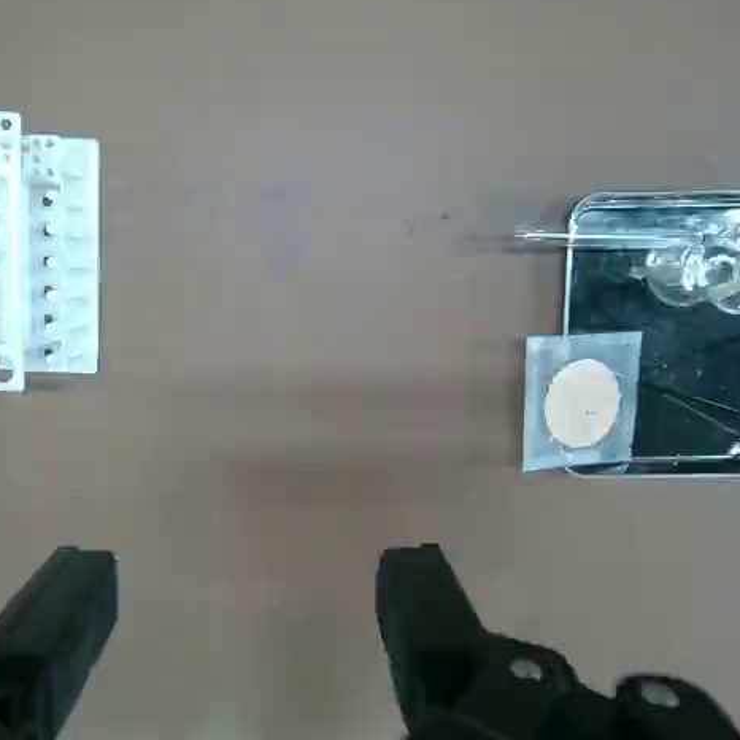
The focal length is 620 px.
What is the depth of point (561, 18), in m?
0.53
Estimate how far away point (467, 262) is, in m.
0.57
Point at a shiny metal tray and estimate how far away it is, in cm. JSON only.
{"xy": [672, 445], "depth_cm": 59.0}
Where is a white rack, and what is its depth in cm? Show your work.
Pixel: (16, 199)
Opposite edges: (16, 113), (16, 391)
Apparent size = 391 - 113 = 278 px
True size ≈ 22.1 cm
Depth = focal length × true size / apparent size = 620 × 22.1 / 278 = 49.3 cm
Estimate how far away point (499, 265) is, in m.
0.57
